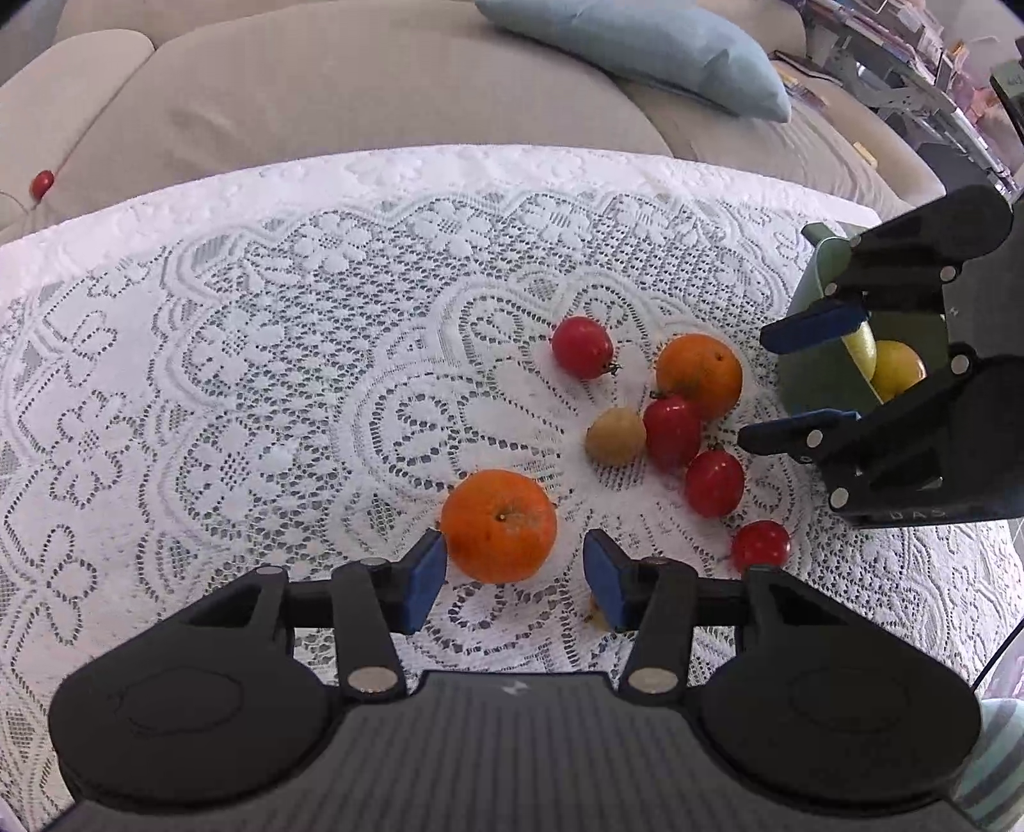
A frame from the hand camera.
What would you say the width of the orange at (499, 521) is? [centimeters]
About 4.2 centimeters, judging by the image.
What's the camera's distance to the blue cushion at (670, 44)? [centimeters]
Approximately 44.7 centimeters.
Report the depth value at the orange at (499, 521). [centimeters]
Depth: 16.3 centimeters.
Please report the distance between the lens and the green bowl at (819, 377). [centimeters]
About 21.3 centimeters from the camera.
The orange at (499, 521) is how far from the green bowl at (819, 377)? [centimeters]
They're about 18.2 centimeters apart.
